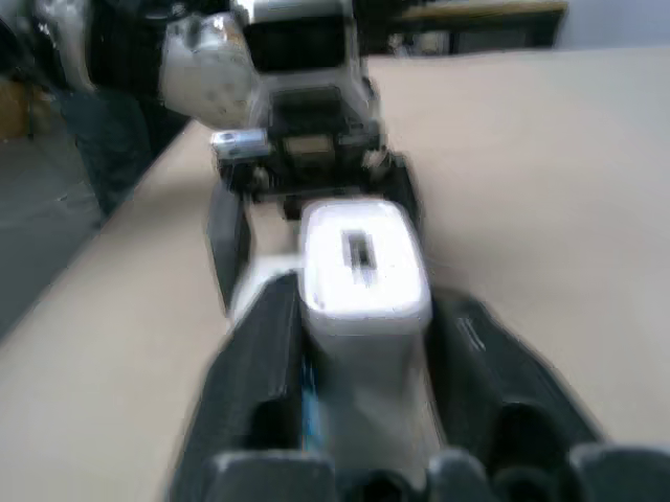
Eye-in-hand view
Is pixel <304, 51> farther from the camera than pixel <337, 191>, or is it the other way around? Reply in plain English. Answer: I think pixel <337, 191>.
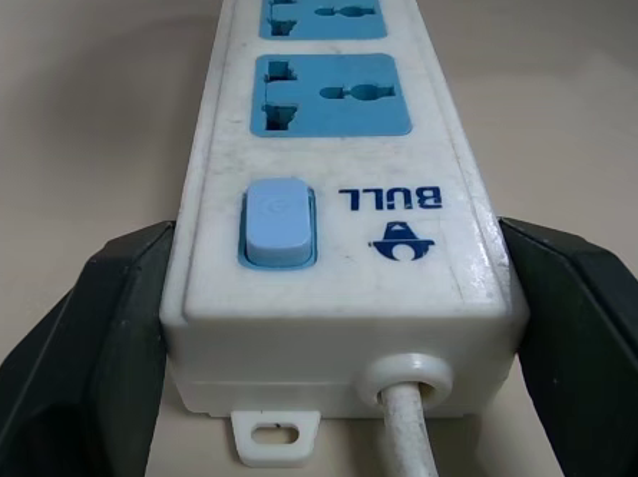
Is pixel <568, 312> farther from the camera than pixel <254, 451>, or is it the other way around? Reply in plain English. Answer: I think pixel <254, 451>.
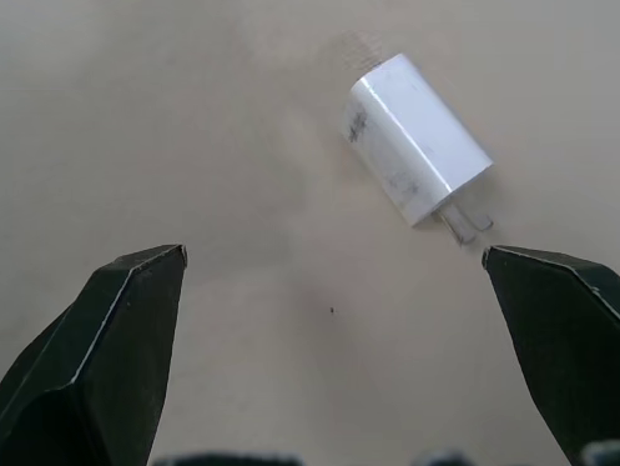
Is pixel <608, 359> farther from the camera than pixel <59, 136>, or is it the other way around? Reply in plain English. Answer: I think pixel <59, 136>.
